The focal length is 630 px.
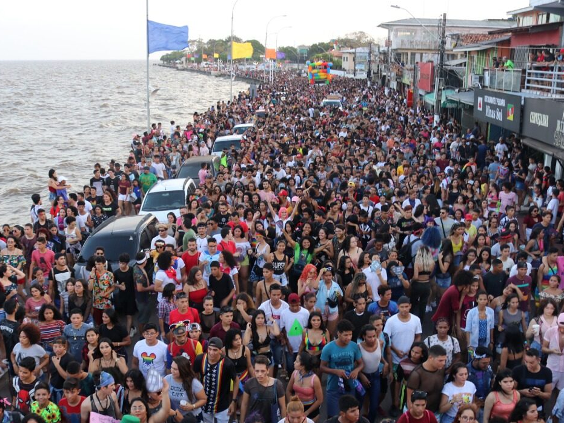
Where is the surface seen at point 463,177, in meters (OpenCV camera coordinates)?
(4.64, -0.86, 16.13)

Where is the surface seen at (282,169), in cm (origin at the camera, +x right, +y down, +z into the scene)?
(0, -109, 1670)

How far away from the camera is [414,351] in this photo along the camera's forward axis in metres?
6.19

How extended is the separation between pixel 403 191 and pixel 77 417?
8.47m

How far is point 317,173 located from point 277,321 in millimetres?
9508

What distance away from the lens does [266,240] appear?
10.1 m

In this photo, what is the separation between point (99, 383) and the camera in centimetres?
589

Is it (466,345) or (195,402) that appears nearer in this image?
(195,402)

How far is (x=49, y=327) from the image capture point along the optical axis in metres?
7.29

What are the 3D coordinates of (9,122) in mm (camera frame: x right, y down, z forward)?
(-25822, -8432, 60689)

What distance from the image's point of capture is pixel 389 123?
2821 cm

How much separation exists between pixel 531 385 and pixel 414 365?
3.90 feet

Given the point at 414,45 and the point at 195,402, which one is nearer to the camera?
the point at 195,402

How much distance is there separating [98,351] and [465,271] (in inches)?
167

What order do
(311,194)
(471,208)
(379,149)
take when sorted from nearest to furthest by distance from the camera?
(471,208)
(311,194)
(379,149)

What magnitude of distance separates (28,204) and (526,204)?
19486 millimetres

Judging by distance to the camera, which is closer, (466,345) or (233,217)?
(466,345)

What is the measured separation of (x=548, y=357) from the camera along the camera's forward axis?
6.71 metres

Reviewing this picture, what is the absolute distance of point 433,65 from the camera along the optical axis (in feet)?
113

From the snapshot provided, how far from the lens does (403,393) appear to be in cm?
659

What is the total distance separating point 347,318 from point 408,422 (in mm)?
1988

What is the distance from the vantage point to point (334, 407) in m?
6.57

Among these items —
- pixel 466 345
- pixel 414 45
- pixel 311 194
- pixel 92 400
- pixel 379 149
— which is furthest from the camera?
pixel 414 45
